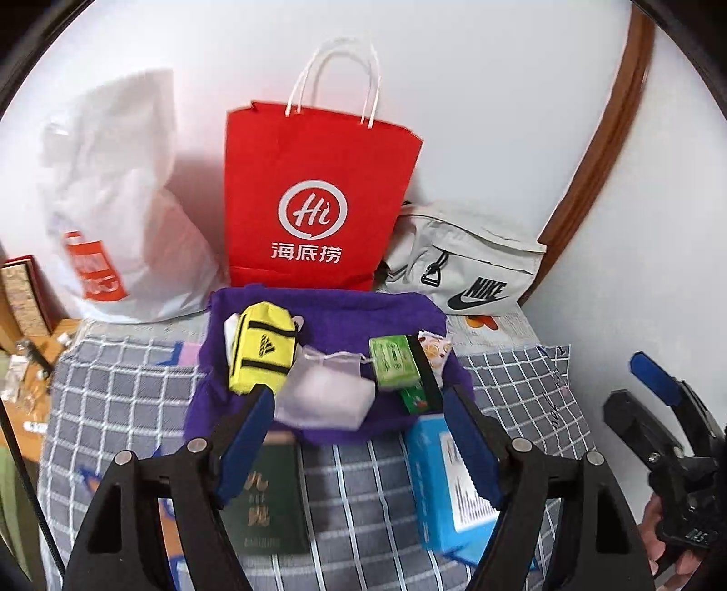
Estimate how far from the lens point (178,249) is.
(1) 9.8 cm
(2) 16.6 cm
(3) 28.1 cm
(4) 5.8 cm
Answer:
(3)
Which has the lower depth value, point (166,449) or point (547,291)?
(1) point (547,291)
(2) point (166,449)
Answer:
(2)
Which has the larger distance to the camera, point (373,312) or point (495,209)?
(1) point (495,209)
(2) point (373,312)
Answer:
(1)
